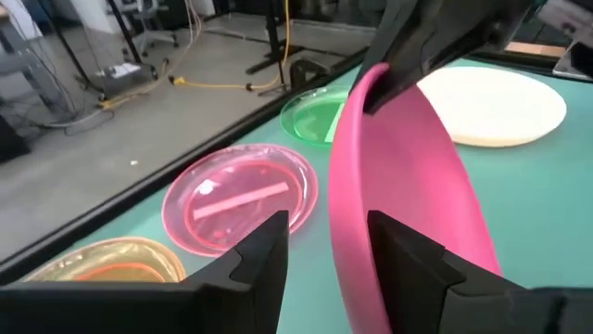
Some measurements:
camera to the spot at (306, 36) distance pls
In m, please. ~3.420 metres
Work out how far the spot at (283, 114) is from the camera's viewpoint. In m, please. ~0.422 metres
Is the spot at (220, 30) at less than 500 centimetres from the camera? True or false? true
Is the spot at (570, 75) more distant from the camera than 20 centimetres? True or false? true
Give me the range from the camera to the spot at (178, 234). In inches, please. ~10.8 inches
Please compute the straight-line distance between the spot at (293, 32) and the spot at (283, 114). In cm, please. ~350.1 centimetres
